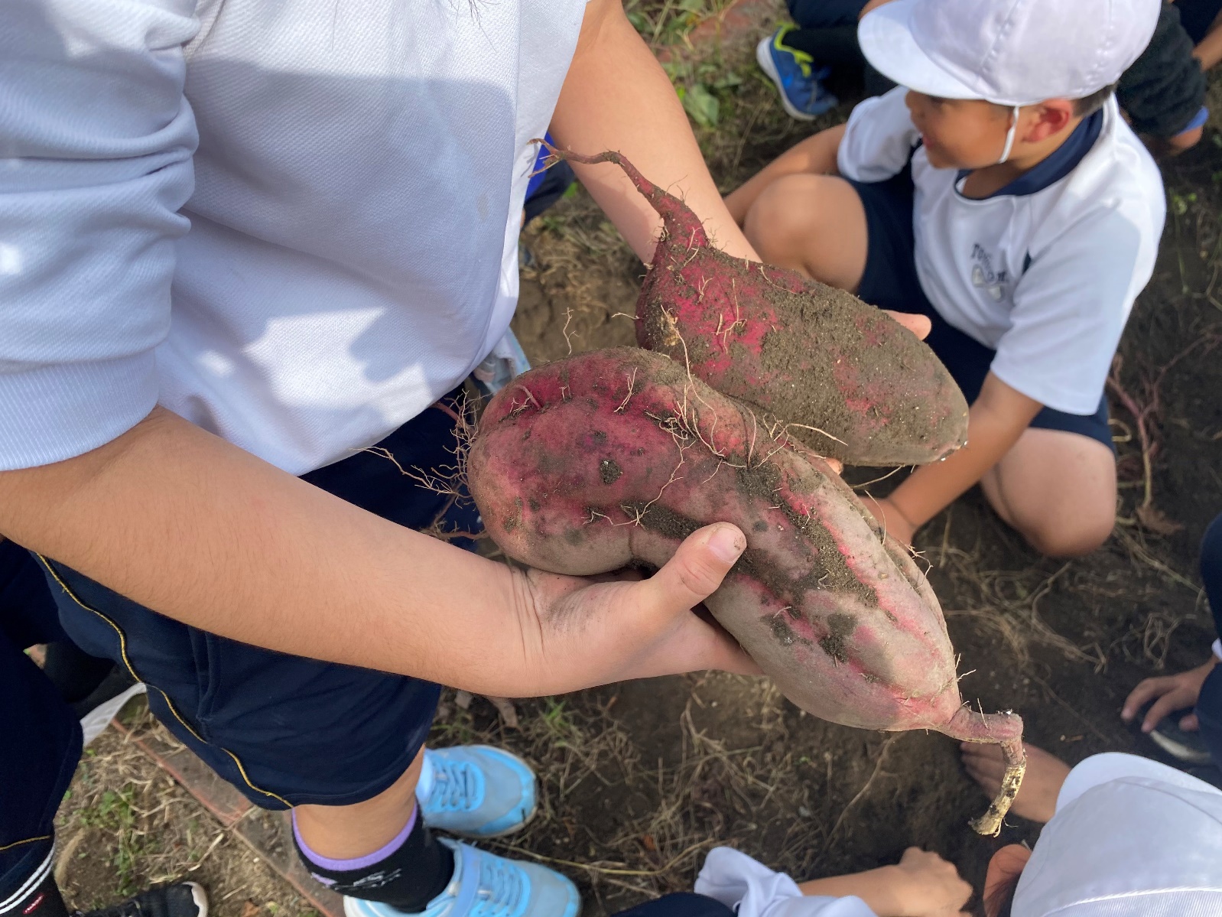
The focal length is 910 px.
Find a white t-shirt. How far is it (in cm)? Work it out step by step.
Location: (1028, 251)
Edges: (849, 118), (1123, 324)
Size in pixels = sqrt((1123 - 849)^2 + (324 - 118)^2) = 343 px
True size: about 27.0 cm
Distance = focal length * true size / size in pixels = 910 * 27.0 / 343 = 71.6 cm
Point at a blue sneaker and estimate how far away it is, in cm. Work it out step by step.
Location: (476, 791)
Edges: (417, 784), (534, 798)
Size in pixels = sqrt((534 - 417)^2 + (798 - 784)^2) = 118 px
True size: about 9.6 cm
Distance = focal length * true size / size in pixels = 910 * 9.6 / 118 = 74.0 cm
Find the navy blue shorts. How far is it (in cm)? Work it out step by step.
Location: (281, 691)
Edges: (182, 743), (472, 508)
Size in pixels = sqrt((472 - 182)^2 + (743 - 508)^2) = 373 px
True size: about 20.3 cm
Distance = focal length * true size / size in pixels = 910 * 20.3 / 373 = 49.5 cm
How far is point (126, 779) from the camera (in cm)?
75.3
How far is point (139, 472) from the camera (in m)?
0.355
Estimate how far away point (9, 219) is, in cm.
30.6
